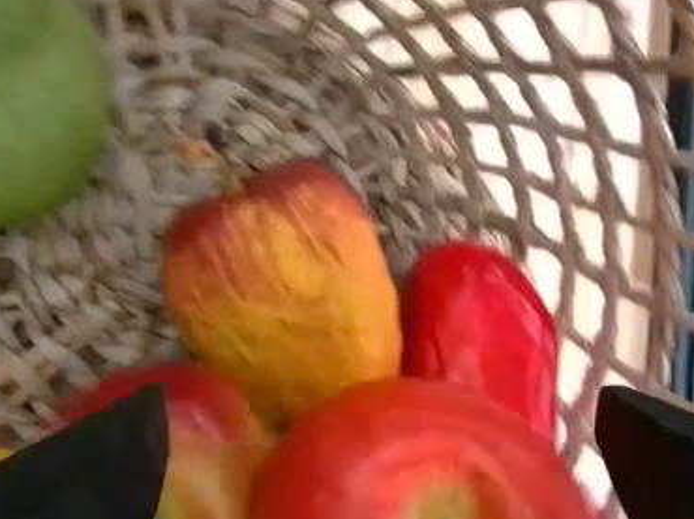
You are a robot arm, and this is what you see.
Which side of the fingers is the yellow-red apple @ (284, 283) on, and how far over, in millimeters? Left 25 mm.
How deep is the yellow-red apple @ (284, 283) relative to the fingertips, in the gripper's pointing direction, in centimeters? 6.7 cm.
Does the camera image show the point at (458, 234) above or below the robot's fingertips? Above.
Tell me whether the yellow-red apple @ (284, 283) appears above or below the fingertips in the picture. Above.
